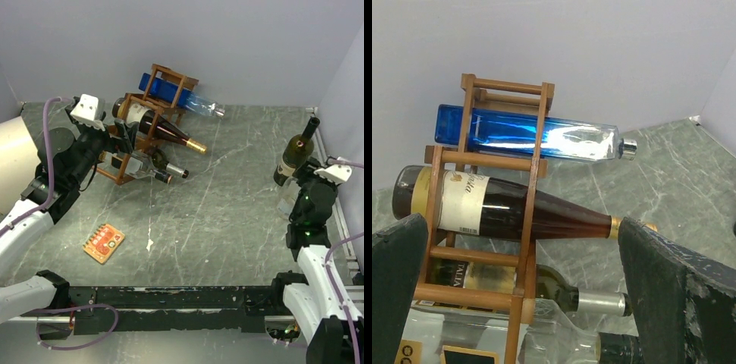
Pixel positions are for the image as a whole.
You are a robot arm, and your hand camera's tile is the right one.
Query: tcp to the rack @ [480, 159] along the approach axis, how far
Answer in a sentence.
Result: The approach depth from the fingertips to the rack @ [480, 159] is about 0.167 meters.
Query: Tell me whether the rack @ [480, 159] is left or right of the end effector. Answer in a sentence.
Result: Aligning the TCP with the rack @ [480, 159] requires a shift to the left.
